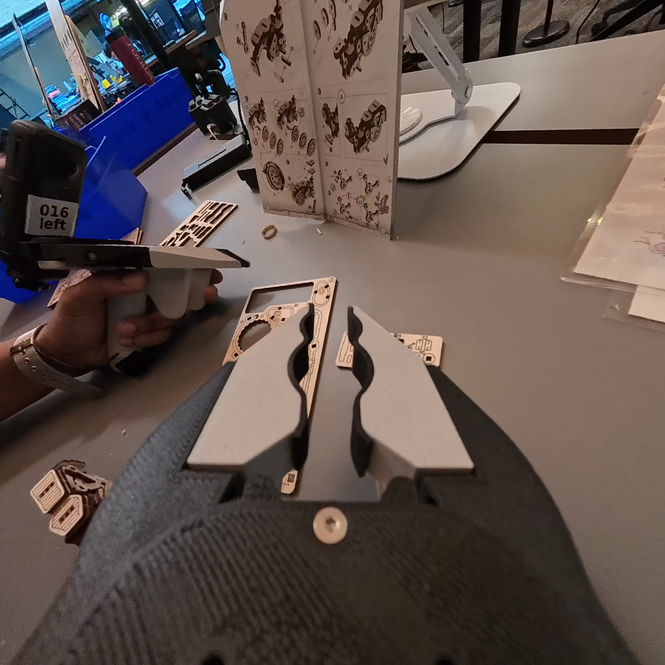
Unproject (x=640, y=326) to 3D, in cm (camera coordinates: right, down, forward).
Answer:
(15.7, -0.3, 14.2)

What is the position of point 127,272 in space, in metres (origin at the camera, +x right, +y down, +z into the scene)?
(-0.161, -0.047, 0.219)

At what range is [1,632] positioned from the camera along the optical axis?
0.18 meters

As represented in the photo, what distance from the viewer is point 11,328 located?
0.46m

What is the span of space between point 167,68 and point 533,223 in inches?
70.06

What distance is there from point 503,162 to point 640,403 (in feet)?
0.71

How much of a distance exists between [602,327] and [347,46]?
0.773 ft

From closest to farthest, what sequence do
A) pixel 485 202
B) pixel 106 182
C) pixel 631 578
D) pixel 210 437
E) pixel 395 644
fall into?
pixel 395 644, pixel 210 437, pixel 631 578, pixel 485 202, pixel 106 182

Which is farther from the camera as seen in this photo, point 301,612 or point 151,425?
point 151,425

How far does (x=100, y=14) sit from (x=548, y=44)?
5.84m

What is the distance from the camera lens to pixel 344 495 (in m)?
0.15

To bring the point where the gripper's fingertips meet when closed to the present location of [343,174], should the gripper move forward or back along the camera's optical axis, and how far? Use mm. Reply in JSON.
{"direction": "forward", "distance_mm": 95}

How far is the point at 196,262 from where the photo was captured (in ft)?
0.72

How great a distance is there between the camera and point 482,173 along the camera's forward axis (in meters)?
0.25

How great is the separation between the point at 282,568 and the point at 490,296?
0.611 feet

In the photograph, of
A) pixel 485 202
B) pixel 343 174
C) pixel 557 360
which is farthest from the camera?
pixel 343 174

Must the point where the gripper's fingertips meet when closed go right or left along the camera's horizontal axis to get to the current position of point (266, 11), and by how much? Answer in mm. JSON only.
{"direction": "left", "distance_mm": 48}

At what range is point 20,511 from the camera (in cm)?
23.2

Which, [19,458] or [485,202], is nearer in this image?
[485,202]

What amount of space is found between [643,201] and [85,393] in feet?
1.56

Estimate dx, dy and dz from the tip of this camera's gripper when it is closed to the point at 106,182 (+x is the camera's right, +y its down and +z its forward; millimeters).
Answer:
(-372, -232, 306)

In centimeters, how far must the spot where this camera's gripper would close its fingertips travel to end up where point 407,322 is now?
6.7

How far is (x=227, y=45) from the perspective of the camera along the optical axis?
0.782 feet

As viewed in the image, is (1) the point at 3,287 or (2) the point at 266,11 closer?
(2) the point at 266,11

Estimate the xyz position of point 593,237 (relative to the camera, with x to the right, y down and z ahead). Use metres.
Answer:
(0.164, -0.059, 0.175)

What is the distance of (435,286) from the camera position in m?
0.20

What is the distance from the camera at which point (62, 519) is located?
0.16m
